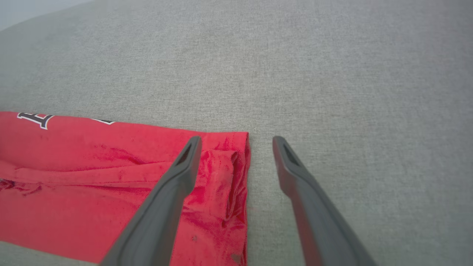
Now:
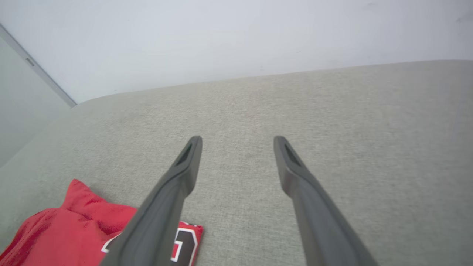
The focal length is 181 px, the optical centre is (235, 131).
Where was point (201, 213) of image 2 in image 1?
[139, 103]
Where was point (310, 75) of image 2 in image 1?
out of view
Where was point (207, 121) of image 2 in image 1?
[143, 25]
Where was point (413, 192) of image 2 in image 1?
[325, 63]
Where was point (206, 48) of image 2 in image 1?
out of view
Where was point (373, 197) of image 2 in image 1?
[291, 70]
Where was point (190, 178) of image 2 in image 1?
on the gripper
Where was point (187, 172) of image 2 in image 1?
on the gripper
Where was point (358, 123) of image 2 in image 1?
[291, 13]
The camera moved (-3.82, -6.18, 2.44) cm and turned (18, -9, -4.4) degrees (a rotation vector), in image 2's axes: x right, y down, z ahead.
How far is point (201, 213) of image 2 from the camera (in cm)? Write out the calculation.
Match in image 1: (139, 103)
Lens distortion: small
With the camera's turn undone = (139, 103) rotated by (-18, 9, 4.4) degrees = (173, 155)
Disparity in y = 155 - 213 = -58 px
Pixels from centre = 155 - 131 = 24 px
Depth = (focal length × move down - pixels from centre × move ahead) / disparity = (181 × (-6.18) - 24 × 2.44) / (-58) = (-1118.58 - 58.56) / (-58) = -1177.14 / (-58) = 20.3 cm
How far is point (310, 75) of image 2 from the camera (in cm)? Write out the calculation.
Match in image 1: out of view, so can't triangulate
Depth ≈ 35.9 cm
